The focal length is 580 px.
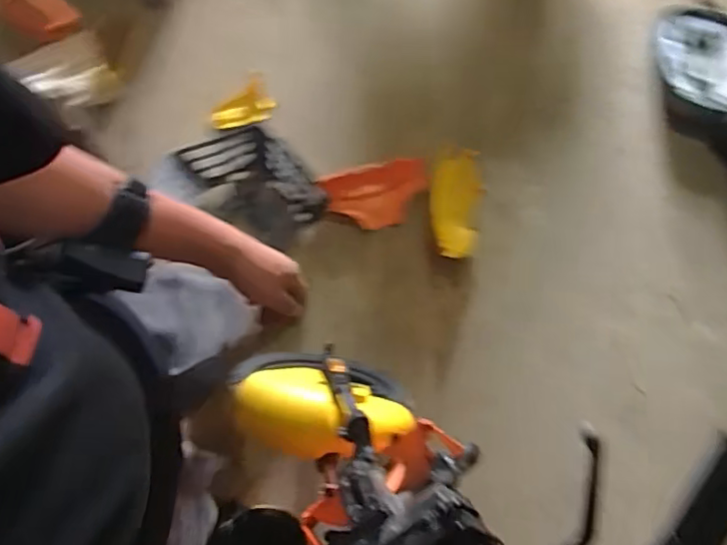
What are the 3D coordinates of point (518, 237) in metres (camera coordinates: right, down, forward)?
(0.411, -0.094, 1.529)

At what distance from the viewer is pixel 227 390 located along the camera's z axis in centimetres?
113.3

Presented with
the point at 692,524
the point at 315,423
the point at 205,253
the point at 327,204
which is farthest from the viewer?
the point at 327,204

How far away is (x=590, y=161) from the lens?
1.614m

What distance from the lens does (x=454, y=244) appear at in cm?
152.6

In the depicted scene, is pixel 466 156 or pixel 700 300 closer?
pixel 466 156

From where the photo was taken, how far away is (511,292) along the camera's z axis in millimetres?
1493

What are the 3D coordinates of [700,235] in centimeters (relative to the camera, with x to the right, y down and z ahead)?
(100.6, -11.2, 172.6)

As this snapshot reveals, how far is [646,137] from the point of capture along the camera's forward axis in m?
1.691

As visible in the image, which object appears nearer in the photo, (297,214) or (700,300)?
(297,214)

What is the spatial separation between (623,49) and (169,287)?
159.7 cm

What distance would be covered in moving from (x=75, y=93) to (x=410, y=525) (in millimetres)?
887

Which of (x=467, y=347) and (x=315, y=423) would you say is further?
(x=467, y=347)

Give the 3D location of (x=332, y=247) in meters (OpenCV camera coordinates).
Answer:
(-0.083, -0.067, 1.523)

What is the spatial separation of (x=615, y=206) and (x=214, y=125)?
114.6 cm

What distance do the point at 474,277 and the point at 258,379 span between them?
0.671 meters

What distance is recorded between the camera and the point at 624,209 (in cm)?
164.0

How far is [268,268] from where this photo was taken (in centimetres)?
60.1

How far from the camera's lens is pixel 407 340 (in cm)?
146.2

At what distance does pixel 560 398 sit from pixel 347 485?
855 mm

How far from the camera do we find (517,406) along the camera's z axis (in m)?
1.419

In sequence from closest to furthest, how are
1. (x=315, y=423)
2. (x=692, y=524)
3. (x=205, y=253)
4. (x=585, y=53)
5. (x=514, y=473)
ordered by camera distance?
1. (x=692, y=524)
2. (x=205, y=253)
3. (x=315, y=423)
4. (x=514, y=473)
5. (x=585, y=53)

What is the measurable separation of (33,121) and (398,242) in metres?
1.224
